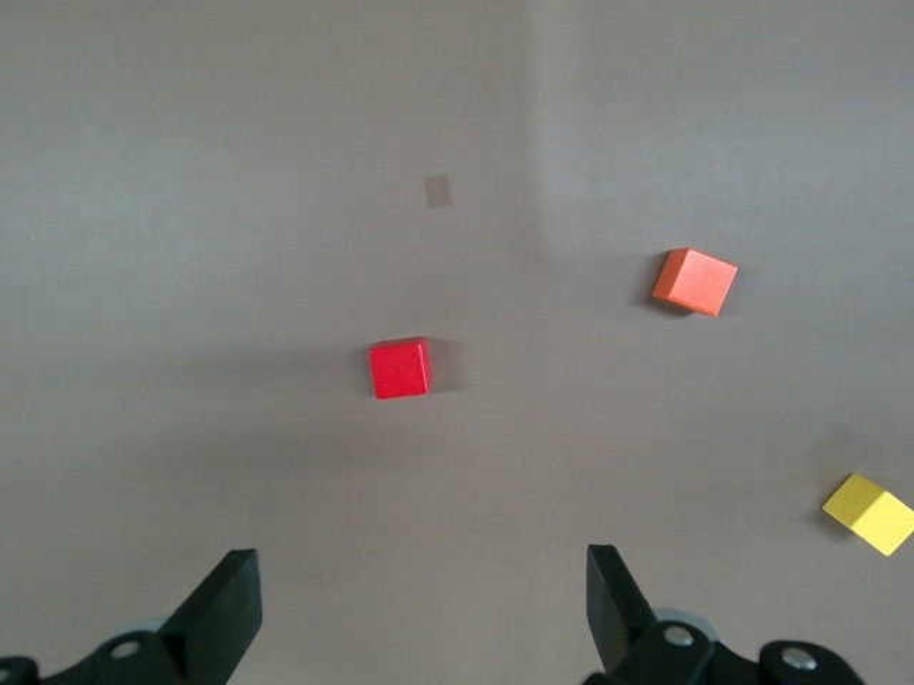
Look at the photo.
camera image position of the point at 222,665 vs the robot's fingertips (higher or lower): lower
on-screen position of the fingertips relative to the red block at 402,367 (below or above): below
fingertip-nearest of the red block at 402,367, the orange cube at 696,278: red block
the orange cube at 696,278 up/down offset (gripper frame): 9.6 cm up
